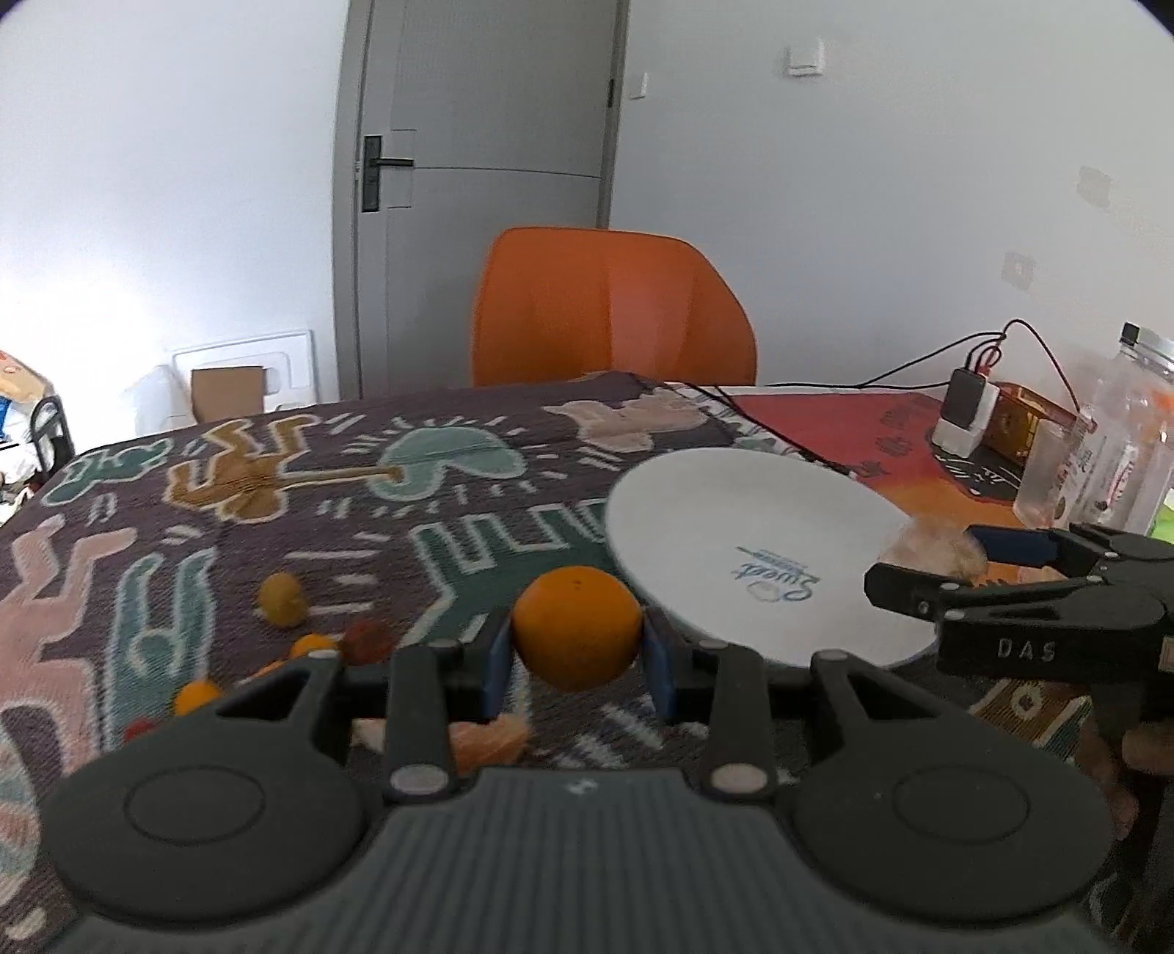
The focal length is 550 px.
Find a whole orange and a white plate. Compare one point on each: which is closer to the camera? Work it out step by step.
Whole orange: pixel (577, 621), depth ≈ 12.5 cm
White plate: pixel (756, 548), depth ≈ 32.8 cm
Comparison: 12.5 < 32.8
Answer: whole orange
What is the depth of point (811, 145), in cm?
88.7
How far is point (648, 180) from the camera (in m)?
1.440
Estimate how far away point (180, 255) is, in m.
1.159
